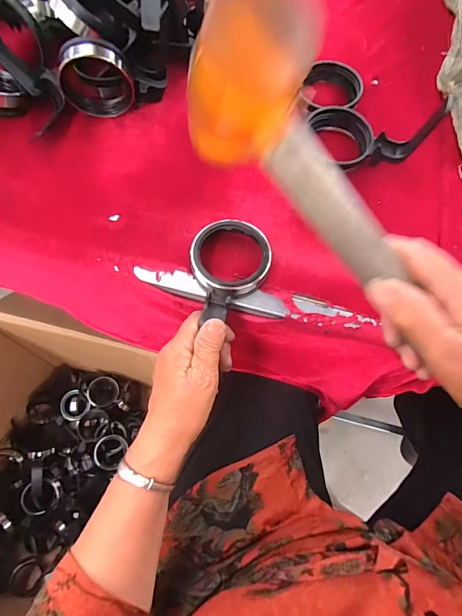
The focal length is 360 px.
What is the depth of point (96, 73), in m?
0.35
